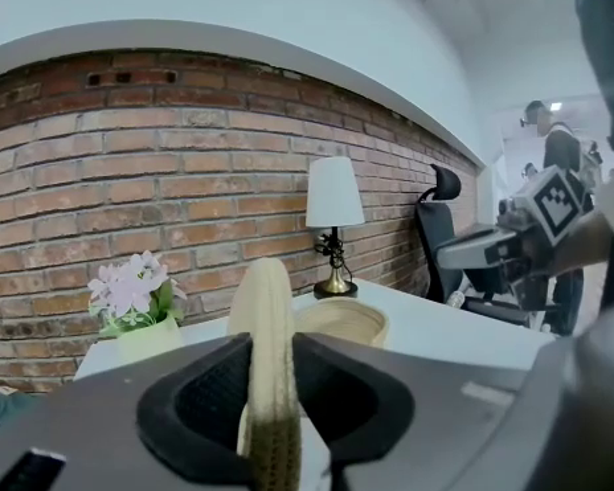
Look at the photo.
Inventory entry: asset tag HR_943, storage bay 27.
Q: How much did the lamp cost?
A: The photo can't show what the lamp cost, so I can't tell.
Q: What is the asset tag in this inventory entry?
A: The asset tag is HR_943.
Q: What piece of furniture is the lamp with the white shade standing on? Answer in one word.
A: Table
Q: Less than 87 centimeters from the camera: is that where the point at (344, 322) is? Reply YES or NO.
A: YES
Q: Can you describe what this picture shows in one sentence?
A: A gripper holds a long pale yellow object in front of a white table with a lamp, a round basket and a pot of flowers, with a brick wall behind it.
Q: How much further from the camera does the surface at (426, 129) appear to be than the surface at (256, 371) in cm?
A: 92.0 centimeters
